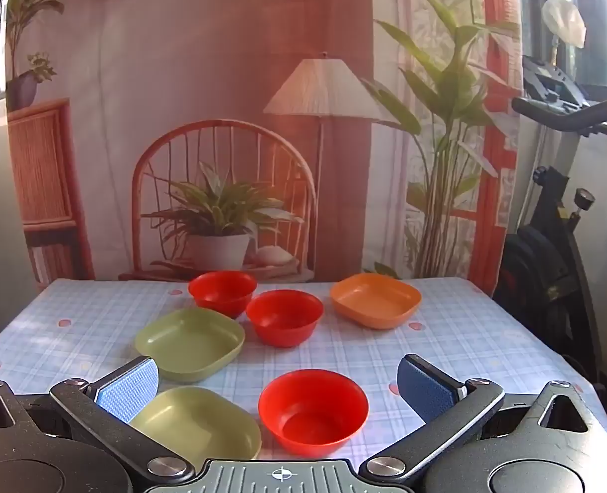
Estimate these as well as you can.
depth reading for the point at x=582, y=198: 69.3 cm
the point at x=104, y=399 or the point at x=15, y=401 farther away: the point at x=104, y=399
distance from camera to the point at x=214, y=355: 51.4 cm
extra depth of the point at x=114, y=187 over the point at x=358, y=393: 36.4 cm
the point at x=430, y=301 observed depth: 68.4 cm
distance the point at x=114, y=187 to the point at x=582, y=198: 108.8 cm
